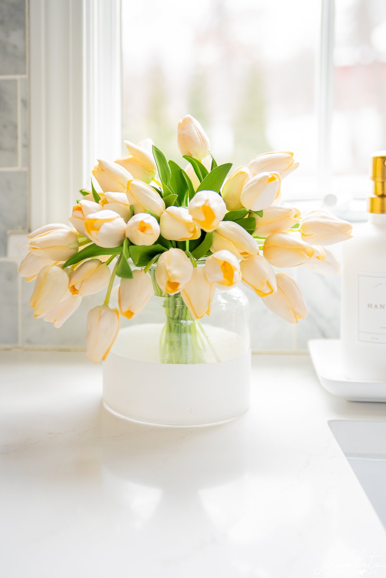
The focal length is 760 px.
Compute the depth of the green stem at (110, 284) in camera coordinates. (Unit: mm) Digits only.
751
From the camera, how far is the tulip bud at (324, 229)? (Unit: mm) Digits only.
771
Who's closer to the camera, the point at (297, 58) or the clear glass vase at (181, 361)?
clear glass vase at (181, 361)
From this vantage point, how far off is the bouquet of tulips at (176, 242)? (Unit: mm) Digits only.
774
Please verify whether the lens is less than 1000 mm from the white tulip at (198, 294). Yes or no?
yes
